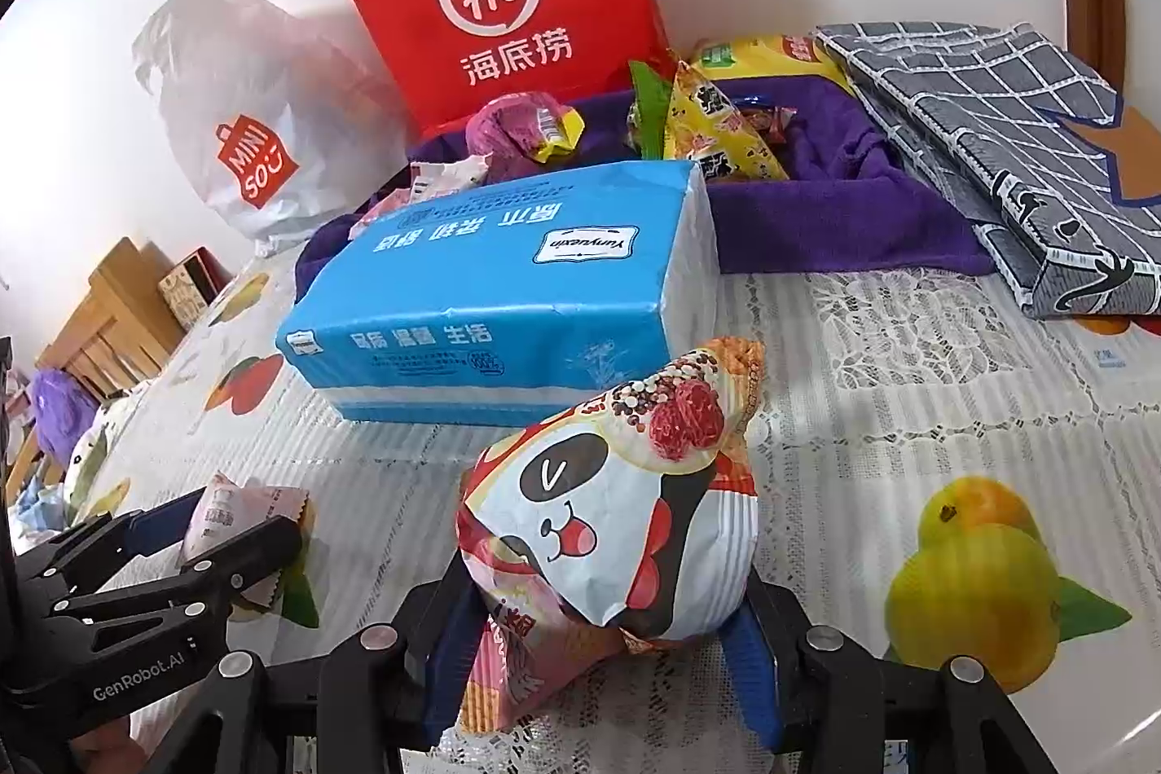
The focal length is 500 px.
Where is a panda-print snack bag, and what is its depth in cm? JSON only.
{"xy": [607, 526], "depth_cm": 8.3}
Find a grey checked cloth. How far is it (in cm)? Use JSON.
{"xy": [974, 103], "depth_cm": 22.0}
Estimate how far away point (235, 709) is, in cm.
4.9
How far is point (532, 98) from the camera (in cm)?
27.0
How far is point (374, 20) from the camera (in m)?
0.293
